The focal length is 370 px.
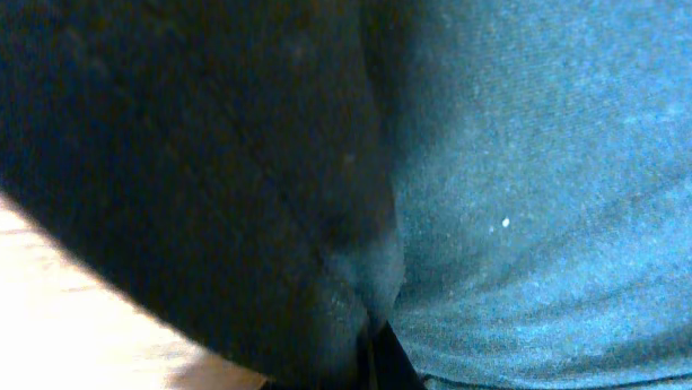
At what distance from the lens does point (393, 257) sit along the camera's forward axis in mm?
94

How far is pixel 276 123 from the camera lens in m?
0.076

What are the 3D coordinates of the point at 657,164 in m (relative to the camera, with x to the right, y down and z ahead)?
(0.074, -0.007, 0.085)

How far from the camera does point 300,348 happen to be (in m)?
0.072

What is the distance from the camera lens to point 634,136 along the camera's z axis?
8.3 centimetres

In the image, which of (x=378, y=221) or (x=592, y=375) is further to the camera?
(x=592, y=375)

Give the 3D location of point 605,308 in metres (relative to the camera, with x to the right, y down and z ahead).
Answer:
(0.076, 0.033, 0.105)

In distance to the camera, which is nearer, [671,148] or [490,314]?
[671,148]

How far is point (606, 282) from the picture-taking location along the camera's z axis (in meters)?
0.100

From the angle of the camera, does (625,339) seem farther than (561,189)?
Yes

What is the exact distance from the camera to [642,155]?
0.085 meters

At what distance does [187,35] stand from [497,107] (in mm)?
64

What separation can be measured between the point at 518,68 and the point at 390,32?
0.091 feet

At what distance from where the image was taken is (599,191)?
89 millimetres

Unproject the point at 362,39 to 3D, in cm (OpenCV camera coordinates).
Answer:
(0.3, -3.1, 7.4)

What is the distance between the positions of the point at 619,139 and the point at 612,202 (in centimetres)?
1.6

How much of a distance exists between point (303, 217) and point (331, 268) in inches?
0.57

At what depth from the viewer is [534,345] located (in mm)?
110

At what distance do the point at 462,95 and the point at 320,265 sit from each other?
0.050 m

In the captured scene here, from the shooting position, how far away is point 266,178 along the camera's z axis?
0.264 feet

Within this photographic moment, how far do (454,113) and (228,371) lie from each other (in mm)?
94
